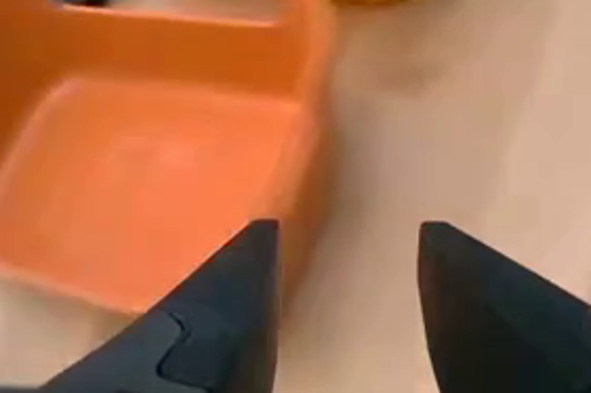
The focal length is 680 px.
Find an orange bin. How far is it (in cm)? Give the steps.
Position in the image: (78, 139)
Endpoints: (72, 294), (86, 6)
Size in pixels = sqrt((86 - 72)^2 + (294 - 6)^2) = 288 px
Real size ≈ 14.0 cm
Distance = focal length * real size / size in pixels = 680 * 14.0 / 288 = 33.1 cm
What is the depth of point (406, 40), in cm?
33.9
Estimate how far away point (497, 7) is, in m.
0.334
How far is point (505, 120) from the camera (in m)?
0.302
